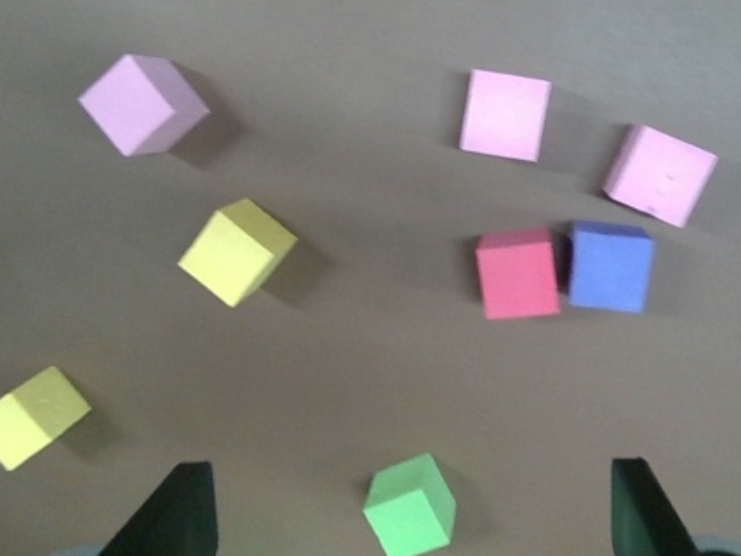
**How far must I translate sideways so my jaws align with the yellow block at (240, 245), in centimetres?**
left by 16.8 centimetres

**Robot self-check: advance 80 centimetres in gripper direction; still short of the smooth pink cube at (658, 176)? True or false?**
false

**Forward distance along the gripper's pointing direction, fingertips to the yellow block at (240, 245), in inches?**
15.8 inches

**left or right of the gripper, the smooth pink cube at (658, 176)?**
right

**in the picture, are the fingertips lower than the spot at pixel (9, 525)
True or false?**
false

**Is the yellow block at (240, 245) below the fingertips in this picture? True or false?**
false

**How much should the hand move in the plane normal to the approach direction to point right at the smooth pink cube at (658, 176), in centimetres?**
right by 16.7 centimetres, up by 5.4 centimetres

